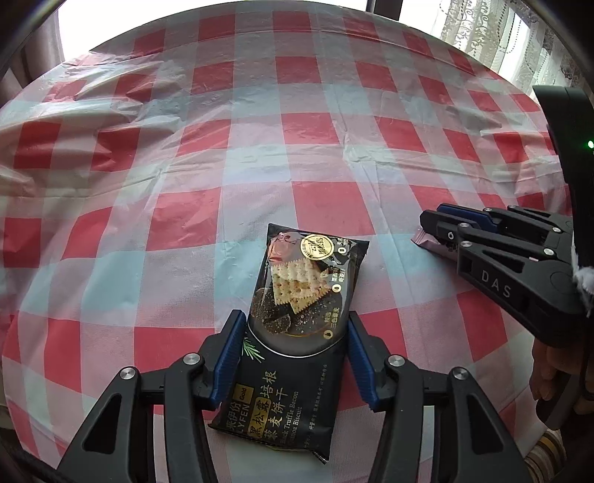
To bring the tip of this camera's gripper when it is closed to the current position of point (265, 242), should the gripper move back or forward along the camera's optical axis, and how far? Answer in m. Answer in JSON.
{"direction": "forward", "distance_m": 0.020}

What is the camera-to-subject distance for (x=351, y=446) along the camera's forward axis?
92mm

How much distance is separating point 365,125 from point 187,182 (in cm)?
19.9

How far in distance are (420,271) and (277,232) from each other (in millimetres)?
104

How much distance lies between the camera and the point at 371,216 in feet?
0.546

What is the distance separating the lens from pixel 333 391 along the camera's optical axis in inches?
3.57

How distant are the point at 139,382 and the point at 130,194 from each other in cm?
17.7

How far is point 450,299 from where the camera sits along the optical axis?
137 millimetres

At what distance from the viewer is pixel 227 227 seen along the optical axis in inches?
6.03

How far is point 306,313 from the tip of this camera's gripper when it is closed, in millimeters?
23

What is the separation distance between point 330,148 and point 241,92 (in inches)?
5.48

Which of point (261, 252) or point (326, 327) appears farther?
point (261, 252)

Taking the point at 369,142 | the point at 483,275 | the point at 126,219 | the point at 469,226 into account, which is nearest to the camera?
the point at 483,275

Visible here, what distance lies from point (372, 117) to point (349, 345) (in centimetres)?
25.2

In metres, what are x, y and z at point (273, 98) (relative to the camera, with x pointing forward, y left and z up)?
(0.223, 0.023, 0.186)

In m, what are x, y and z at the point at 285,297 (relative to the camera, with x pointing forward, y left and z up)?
(0.115, 0.004, -0.020)

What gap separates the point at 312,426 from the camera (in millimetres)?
80

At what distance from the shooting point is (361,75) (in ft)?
0.755

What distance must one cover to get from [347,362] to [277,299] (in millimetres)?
52

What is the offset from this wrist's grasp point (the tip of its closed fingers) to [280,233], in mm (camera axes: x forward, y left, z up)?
(4, 7, 49)

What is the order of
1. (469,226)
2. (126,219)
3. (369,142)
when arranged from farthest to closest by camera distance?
(369,142) > (126,219) > (469,226)

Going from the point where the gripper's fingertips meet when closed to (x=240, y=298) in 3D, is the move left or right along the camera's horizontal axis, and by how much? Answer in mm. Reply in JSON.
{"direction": "left", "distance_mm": 31}

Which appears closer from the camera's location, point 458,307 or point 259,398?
point 259,398

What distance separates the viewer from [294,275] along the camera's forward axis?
0.120 m

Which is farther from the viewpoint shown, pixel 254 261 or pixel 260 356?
pixel 254 261

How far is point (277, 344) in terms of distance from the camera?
10.3 cm

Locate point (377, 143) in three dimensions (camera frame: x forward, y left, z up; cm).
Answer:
(21.2, -9.0, 12.1)
